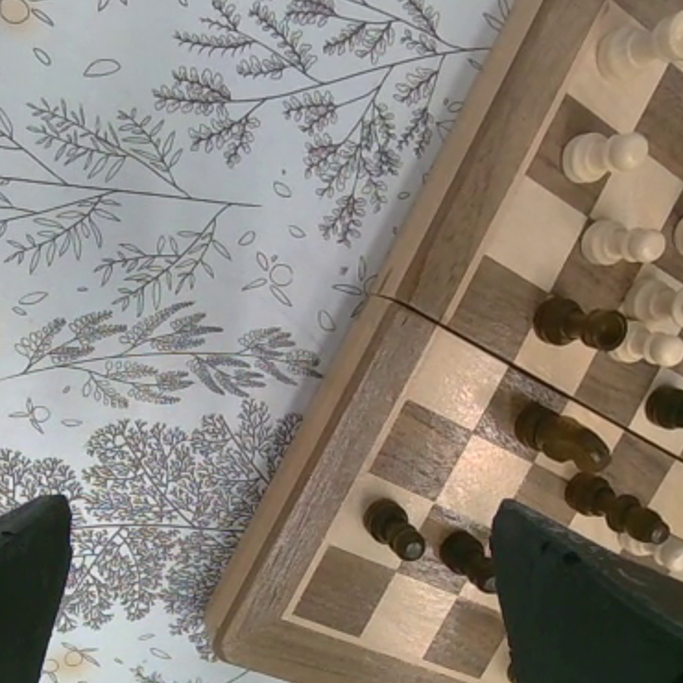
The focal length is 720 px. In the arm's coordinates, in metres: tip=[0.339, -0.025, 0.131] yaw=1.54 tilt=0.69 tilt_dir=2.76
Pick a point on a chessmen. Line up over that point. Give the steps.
Chessmen: pixel (671, 405)
Where the gripper would land: (190, 401)
Error right in the picture ≈ 0.181 m
Error up in the picture ≈ -0.002 m
Picture right, in the arm's axes = (cos(yaw), sin(yaw)) = (cos(1.54), sin(1.54)) = (0.031, 1.000)
Picture up, in the arm's axes = (-sin(yaw), cos(yaw)) = (-1.000, 0.031)
Move = error right × picture right + error up × picture up = 0.181 × (0.031, 1.000) + (-0.002) × (-1.000, 0.031) = (0.008, 0.181) m
Target = tip + move = (0.339, -0.025) + (0.008, 0.181) = (0.347, 0.156) m
Distance to move = √(0.008² + 0.181²) = 0.181 m
Lined up already (within 0.02 m)? 0.181 ≥ 0.02, so no
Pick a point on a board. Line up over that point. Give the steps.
Board: pixel (316, 608)
Where the gripper would land: (190, 401)
Error right in the picture ≈ 0.042 m
Error up in the picture ≈ -0.076 m
Picture right, in the arm's axes = (cos(yaw), sin(yaw)) = (cos(1.54), sin(1.54)) = (0.031, 1.000)
Picture up, in the arm's axes = (-sin(yaw), cos(yaw)) = (-1.000, 0.031)
Move = error right × picture right + error up × picture up = 0.042 × (0.031, 1.000) + (-0.076) × (-1.000, 0.031) = (0.077, 0.040) m
Target = tip + move = (0.339, -0.025) + (0.077, 0.040) = (0.416, 0.015) m
Distance to move = √(0.077² + 0.040²) = 0.087 m
Lined up already (within 0.02 m)? 0.087 ≥ 0.02, so no
